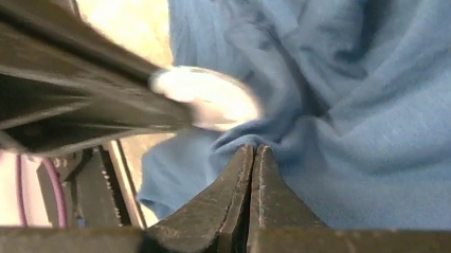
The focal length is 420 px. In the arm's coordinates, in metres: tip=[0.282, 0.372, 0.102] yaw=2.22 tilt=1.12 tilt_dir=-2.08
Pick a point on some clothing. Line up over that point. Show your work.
Clothing: pixel (425, 75)
Going straight down, the gripper lands at: (329, 154)
Error right in the image ≈ 0.038 m
Error up in the image ≈ 0.033 m
Image right, in the arm's axes = (cos(yaw), sin(yaw)) = (cos(2.22), sin(2.22)) = (-0.605, 0.797)
Image up, in the arm's axes = (-sin(yaw), cos(yaw)) = (-0.797, -0.605)
Move = error right × image right + error up × image up = 0.038 × (-0.605, 0.797) + 0.033 × (-0.797, -0.605) = (-0.049, 0.010) m
Goal = tip + move = (0.282, 0.372) + (-0.049, 0.010) = (0.233, 0.382) m
Length of the move = √((-0.049)² + 0.010²) = 0.050 m
Already lined up (within 0.02 m)? 0.050 ≥ 0.02, so no
